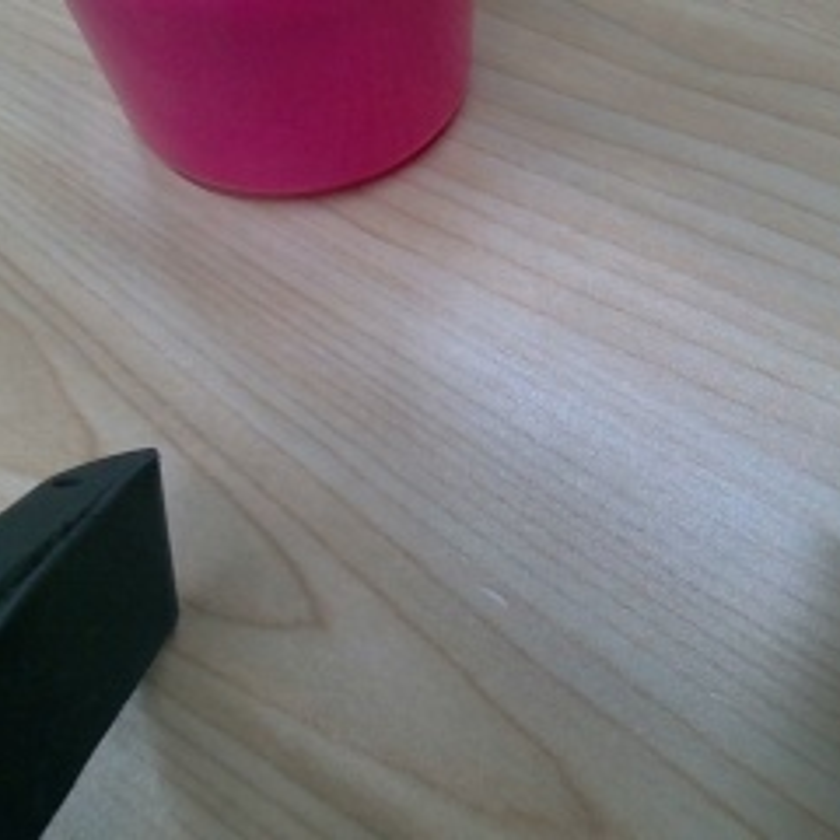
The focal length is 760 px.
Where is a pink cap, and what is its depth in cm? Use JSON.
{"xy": [285, 96], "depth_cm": 10.8}
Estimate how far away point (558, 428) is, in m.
0.108
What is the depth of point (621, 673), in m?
0.094
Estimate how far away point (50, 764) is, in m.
0.063
